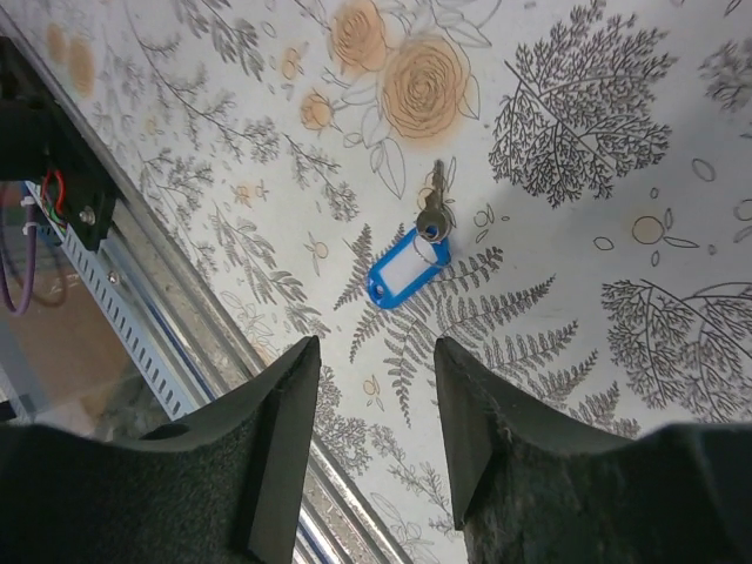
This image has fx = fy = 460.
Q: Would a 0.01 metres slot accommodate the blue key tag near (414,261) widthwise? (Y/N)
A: N.
